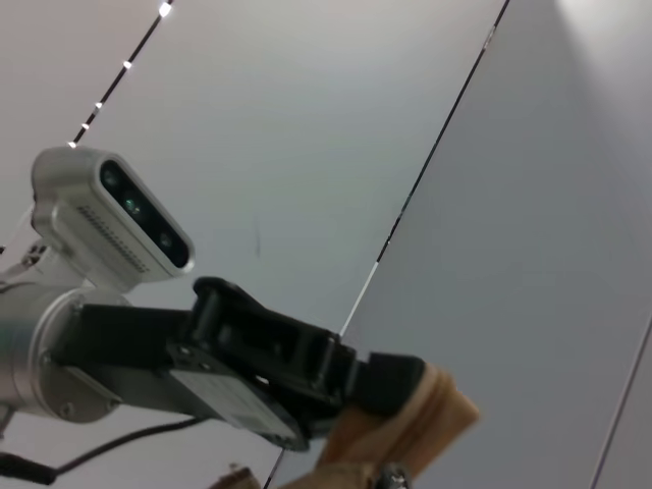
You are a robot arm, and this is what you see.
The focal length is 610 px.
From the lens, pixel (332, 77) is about 77.1 cm away.
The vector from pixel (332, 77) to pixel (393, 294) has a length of 28.0 cm.
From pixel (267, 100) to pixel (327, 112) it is 7.9 cm.
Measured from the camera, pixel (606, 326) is 58.1 cm away.
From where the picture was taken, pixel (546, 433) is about 56.3 cm away.
